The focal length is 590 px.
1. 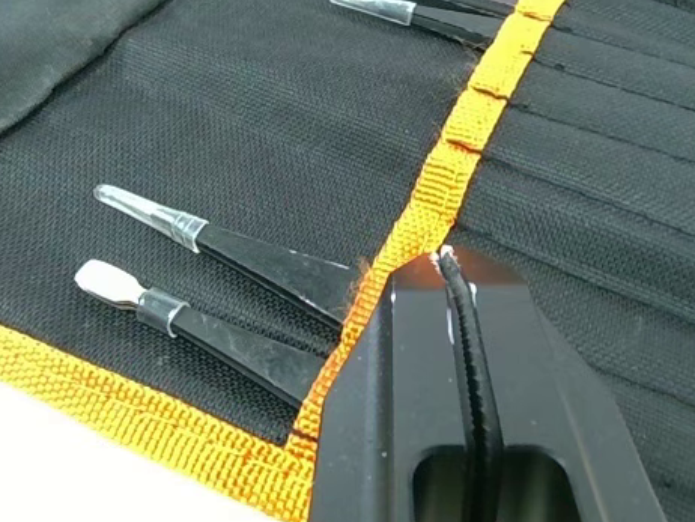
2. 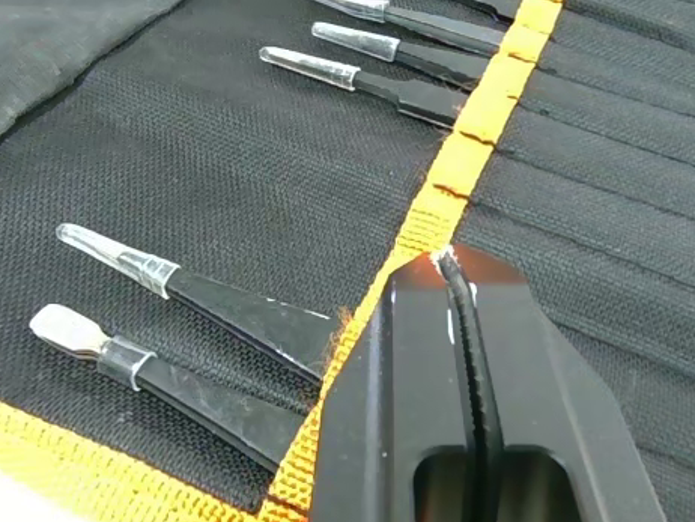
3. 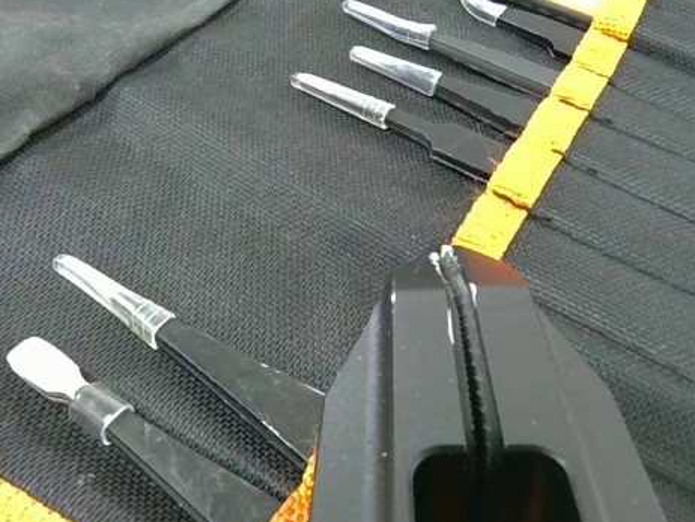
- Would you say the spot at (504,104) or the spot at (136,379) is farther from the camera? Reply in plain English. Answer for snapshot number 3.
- That's the spot at (504,104).
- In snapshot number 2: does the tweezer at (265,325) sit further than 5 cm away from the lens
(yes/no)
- Yes.
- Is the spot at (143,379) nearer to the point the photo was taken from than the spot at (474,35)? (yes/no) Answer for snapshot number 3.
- Yes.
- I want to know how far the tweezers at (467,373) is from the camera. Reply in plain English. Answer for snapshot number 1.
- Looks like 6.7 cm.
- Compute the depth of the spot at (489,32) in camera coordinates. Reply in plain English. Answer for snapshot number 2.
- The spot at (489,32) sits about 14.5 cm away.
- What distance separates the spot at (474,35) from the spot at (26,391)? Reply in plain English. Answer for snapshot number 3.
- It comes to 12.2 cm.
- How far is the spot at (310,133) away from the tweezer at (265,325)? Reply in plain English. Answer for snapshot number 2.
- Best guess: 4.7 cm.
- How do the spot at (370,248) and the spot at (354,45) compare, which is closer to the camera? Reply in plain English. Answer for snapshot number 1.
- The spot at (370,248) is closer.
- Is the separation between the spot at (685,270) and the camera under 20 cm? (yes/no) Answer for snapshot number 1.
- Yes.
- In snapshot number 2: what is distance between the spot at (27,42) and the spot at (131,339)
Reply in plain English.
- My estimate is 7.7 cm.
